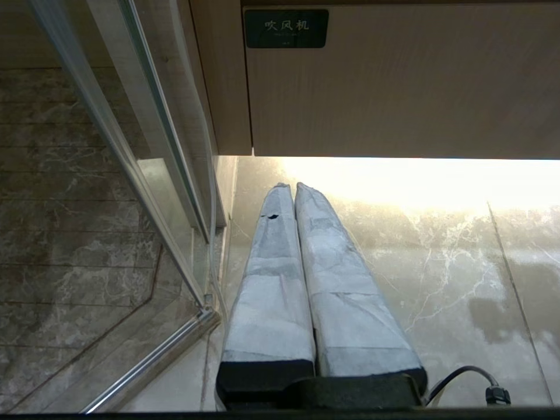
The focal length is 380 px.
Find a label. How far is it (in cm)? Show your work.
Pixel: (286, 28)
Edges: (244, 29), (327, 28)
Span in pixels = sqrt((327 - 244)^2 + (29 - 28)^2) = 83 px
Actual span: about 9.4 cm
Distance from the camera = focal length * actual span / span in pixels = 380 * 9.4 / 83 = 43.0 cm
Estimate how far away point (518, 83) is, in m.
0.48
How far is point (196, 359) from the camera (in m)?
0.63
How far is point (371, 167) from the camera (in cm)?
82.0
